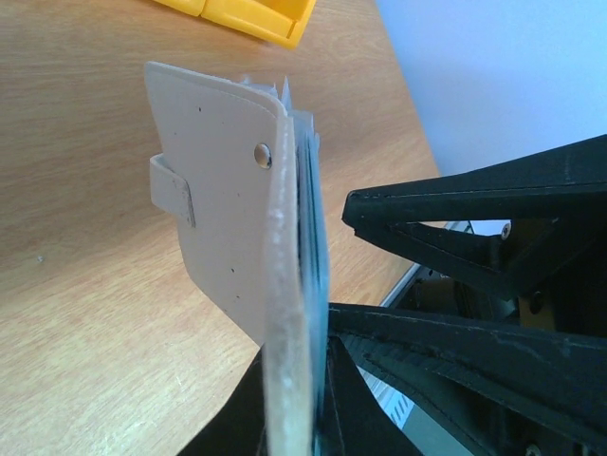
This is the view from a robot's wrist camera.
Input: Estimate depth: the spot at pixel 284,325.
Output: The spot at pixel 284,325 sits about 7.3 centimetres away.
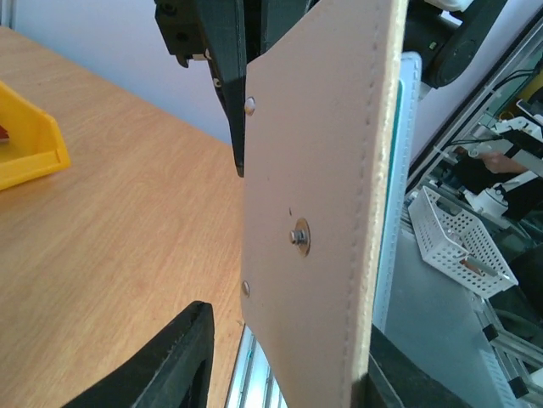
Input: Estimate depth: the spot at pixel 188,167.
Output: The spot at pixel 188,167 sits about 65.0 centimetres away.
